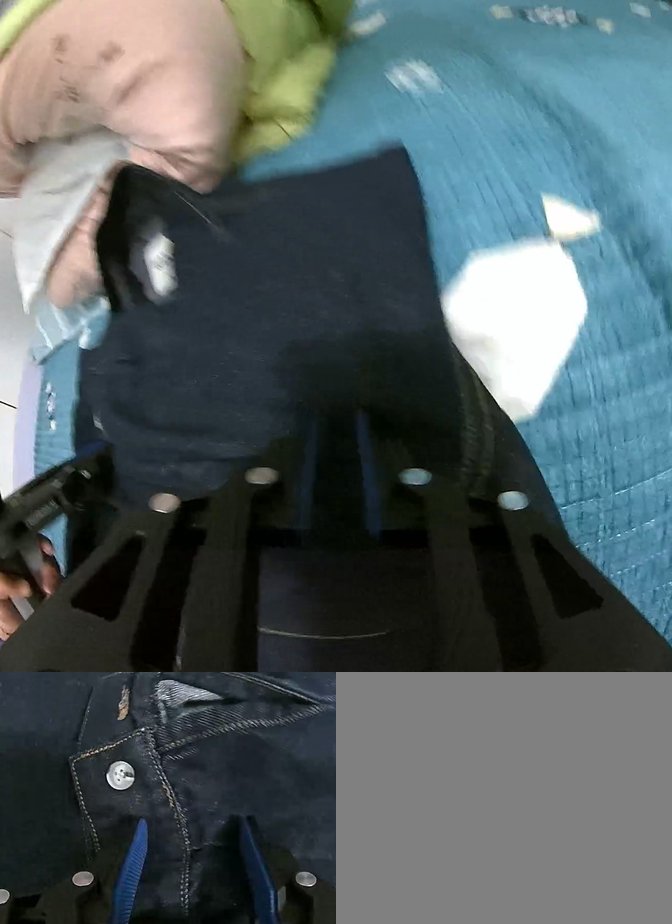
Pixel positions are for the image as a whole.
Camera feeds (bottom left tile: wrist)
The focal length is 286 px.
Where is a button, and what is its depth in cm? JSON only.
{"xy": [120, 775], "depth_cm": 12.6}
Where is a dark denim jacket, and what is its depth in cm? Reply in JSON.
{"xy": [192, 735], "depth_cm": 12.7}
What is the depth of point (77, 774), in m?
0.129
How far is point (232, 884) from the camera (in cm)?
11.7
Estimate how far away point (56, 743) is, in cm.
14.2
